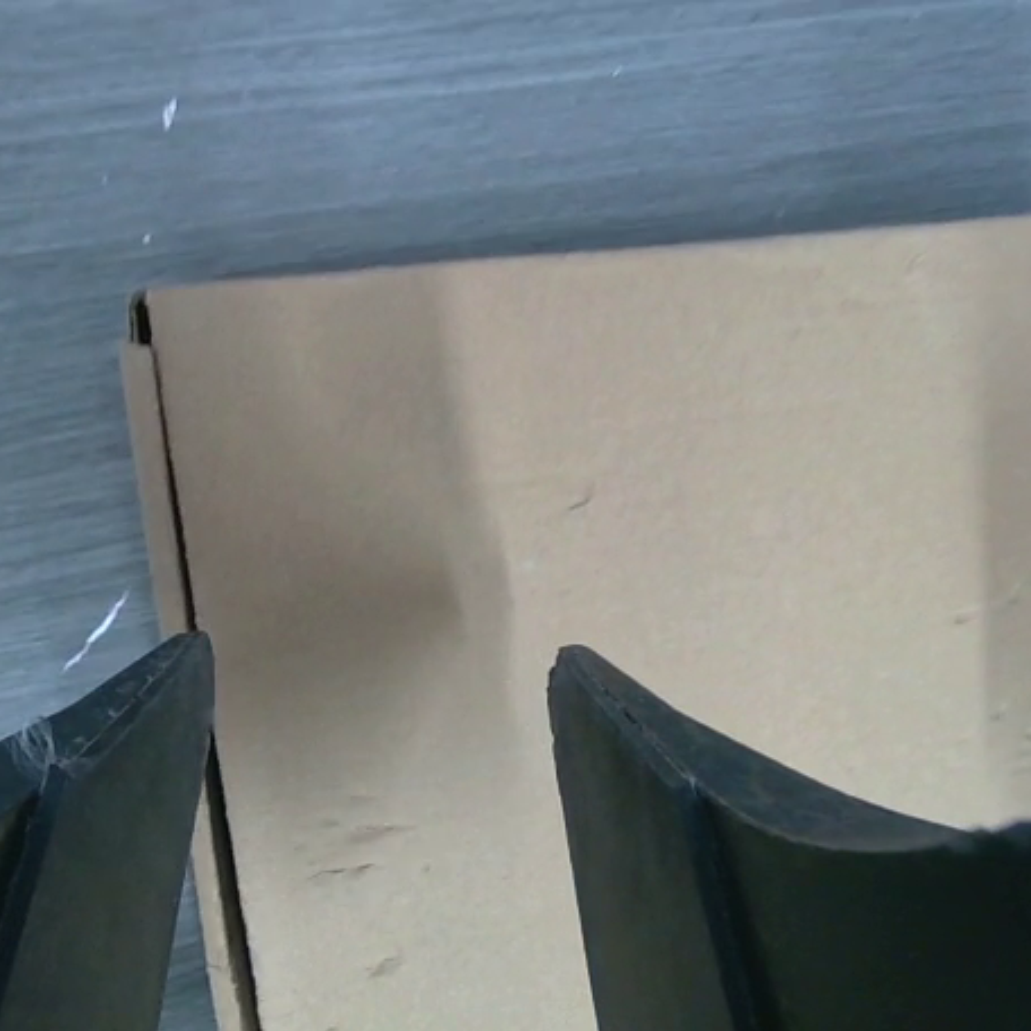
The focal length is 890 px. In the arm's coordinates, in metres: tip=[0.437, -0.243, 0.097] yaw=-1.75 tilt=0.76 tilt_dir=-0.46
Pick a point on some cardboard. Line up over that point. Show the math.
Cardboard: at (794, 473)
Spot straight below the gripper: (341, 613)
Error right in the picture ≈ 0.100 m
Error up in the picture ≈ 0.026 m
Picture right, in the arm's axes = (cos(yaw), sin(yaw)) = (cos(-1.75), sin(-1.75)) = (-0.178, -0.984)
Picture up, in the arm's axes = (-sin(yaw), cos(yaw)) = (0.984, -0.178)
Move = error right * picture right + error up * picture up = 0.100 * (-0.178, -0.984) + 0.026 * (0.984, -0.178) = (0.008, -0.103) m
Target = tip + move = (0.437, -0.243) + (0.008, -0.103) = (0.445, -0.346) m
Length of the move = sqrt(0.008^2 + (-0.103)^2) = 0.103 m
Lined up already (within 0.02 m)? 0.103 >= 0.02, so no
